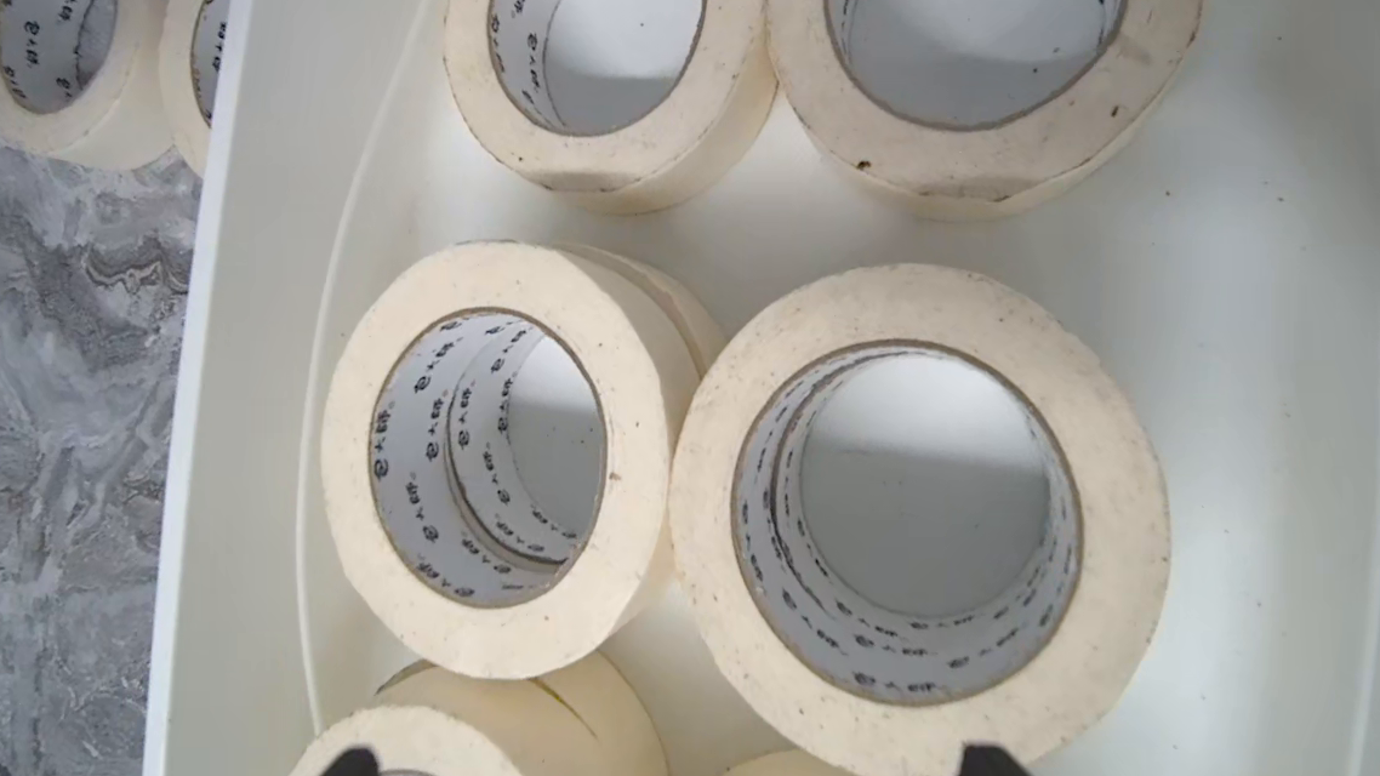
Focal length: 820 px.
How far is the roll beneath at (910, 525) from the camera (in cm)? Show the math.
Actual size ≈ 11.4 cm
Opposite edges: (689, 597), (1150, 448)
Size in the image = √((1150 − 689)² + (597 − 448)²) = 484 px
Distance from the camera = focal length × actual size / size in the image = 820 × 11.4 / 484 = 19.3 cm
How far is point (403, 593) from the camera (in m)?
0.25
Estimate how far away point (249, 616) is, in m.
0.28
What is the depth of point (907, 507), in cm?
26.7
